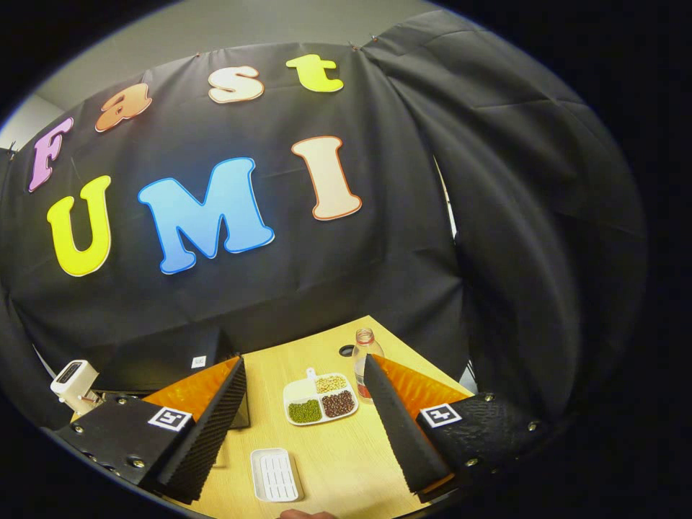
Query: Can you tell how far the oven near x=156, y=360 is from the camera?
Result: 31 centimetres
Query: Can you tell how far the point at x=440, y=342 is from the camera?
Result: 79 centimetres
Query: Can you tell how far the point at x=228, y=249 is from the camera?
Result: 56 centimetres
Query: Can you tell how far the point at x=443, y=235 is from the camera?
Result: 76 centimetres
Query: Can you tell how far the point at x=380, y=135 is from the camera?
Result: 68 centimetres
Query: Can you tell how far the point at x=240, y=418 is from the camera?
Result: 31 centimetres
